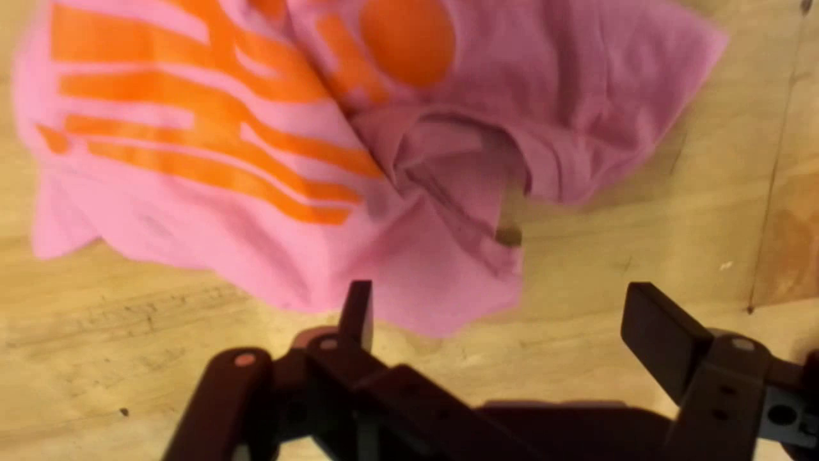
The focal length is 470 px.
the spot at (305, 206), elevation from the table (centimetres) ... 1.6
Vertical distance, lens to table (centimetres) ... 20.5
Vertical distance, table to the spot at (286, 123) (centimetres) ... 1.5
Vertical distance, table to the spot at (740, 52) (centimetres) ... 0.0
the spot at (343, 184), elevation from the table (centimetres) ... 1.6
